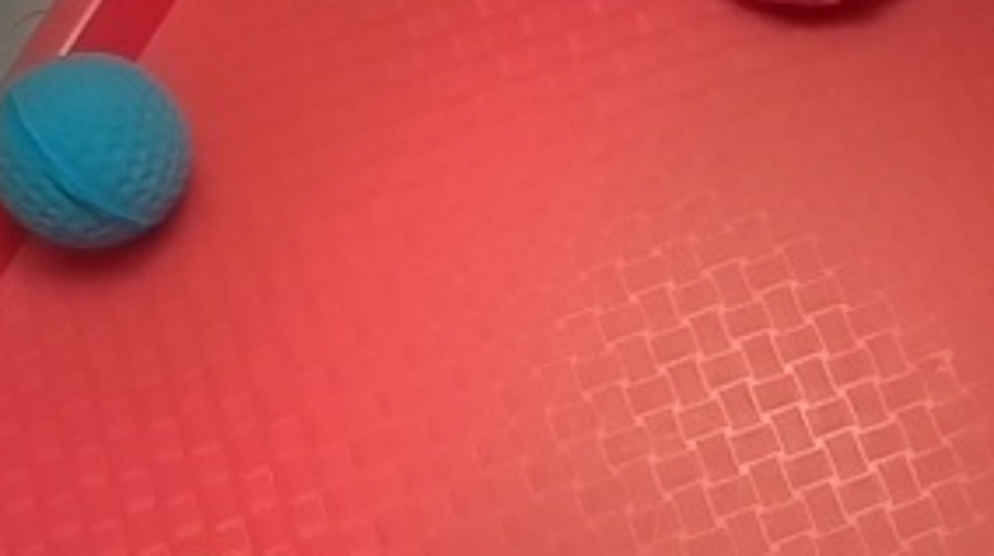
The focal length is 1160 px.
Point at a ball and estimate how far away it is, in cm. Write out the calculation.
Location: (89, 145)
Edge pixels: (89, 54), (89, 250)
Apparent size = 250 - 54 = 196 px
Actual size ≈ 4.1 cm
Depth = focal length · actual size / apparent size = 1160 · 4.1 / 196 = 24.3 cm
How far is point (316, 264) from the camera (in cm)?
25.0
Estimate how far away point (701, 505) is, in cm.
23.1
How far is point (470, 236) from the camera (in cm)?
25.1
